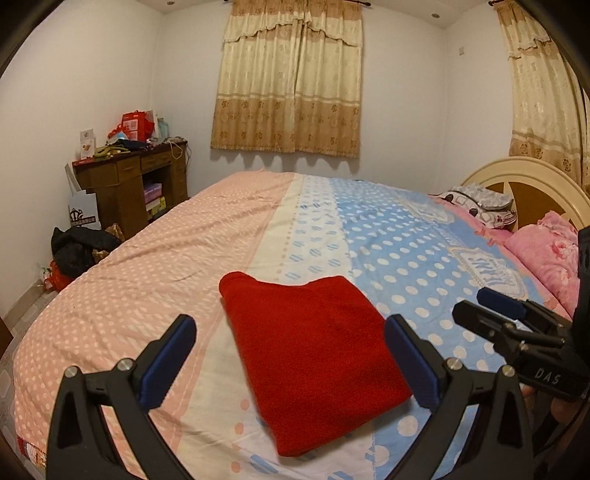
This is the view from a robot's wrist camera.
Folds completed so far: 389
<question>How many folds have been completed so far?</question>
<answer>389 folds</answer>
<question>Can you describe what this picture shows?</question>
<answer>A bedroom with white walls and closed patterned curtains, where black gripper arms reach over a bed with a patterned cover and a folded red cloth on it, with a cluttered brown desk in the corner.</answer>
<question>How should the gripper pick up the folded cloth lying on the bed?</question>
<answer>Pinch it gently through all its layers near a folded edge and lift slowly so it stays folded.</answer>
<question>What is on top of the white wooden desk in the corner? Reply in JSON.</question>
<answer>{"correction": "The desk in the corner is brown, not white.", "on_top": "a red bag or box and assorted clutter"}</answer>
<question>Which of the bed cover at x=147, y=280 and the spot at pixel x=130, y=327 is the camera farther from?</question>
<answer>The bed cover at x=147, y=280</answer>
